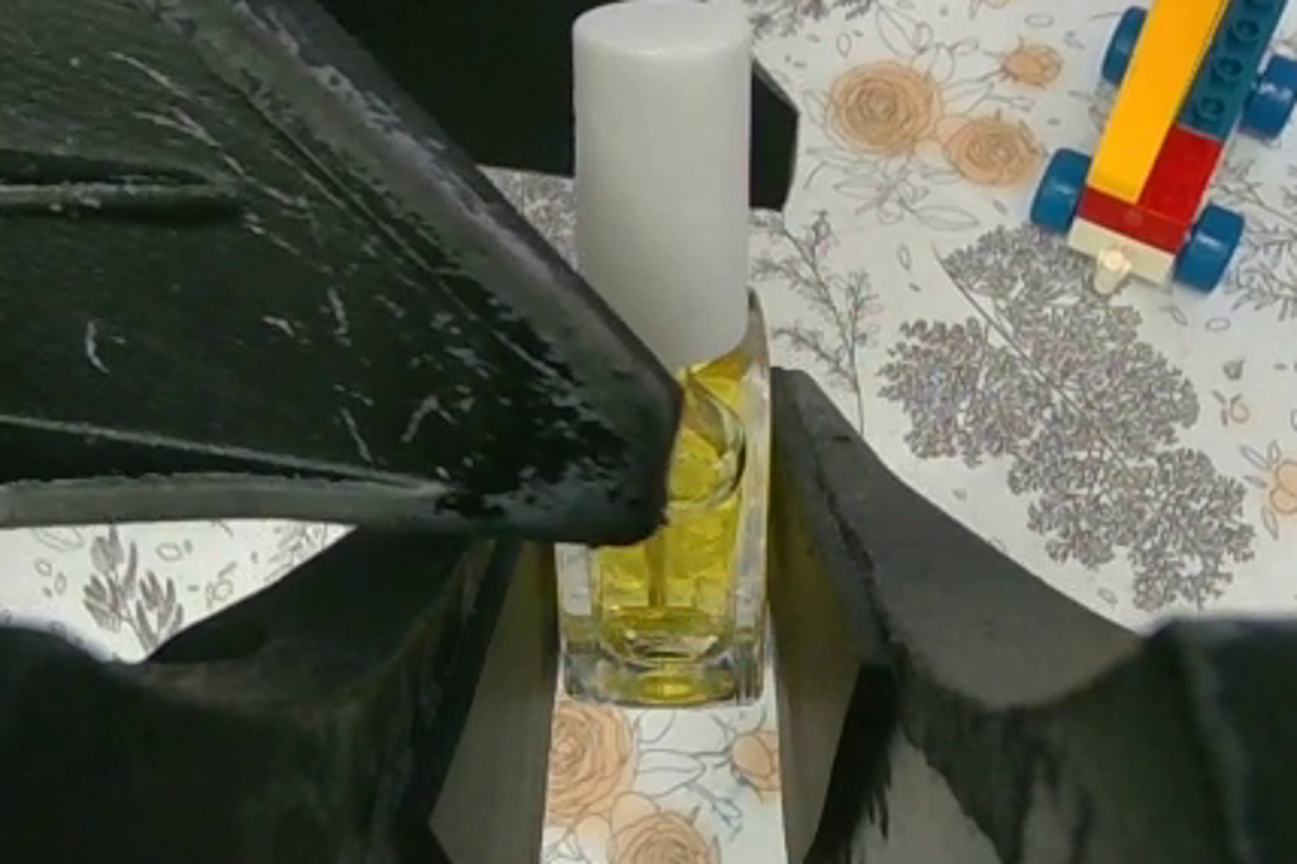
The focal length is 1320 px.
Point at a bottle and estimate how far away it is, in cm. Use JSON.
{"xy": [662, 601], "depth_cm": 12.2}
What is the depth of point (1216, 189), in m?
0.43
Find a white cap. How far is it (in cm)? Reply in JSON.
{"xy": [662, 43], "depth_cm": 10.6}
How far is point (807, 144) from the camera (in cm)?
46.2
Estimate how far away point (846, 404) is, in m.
0.41
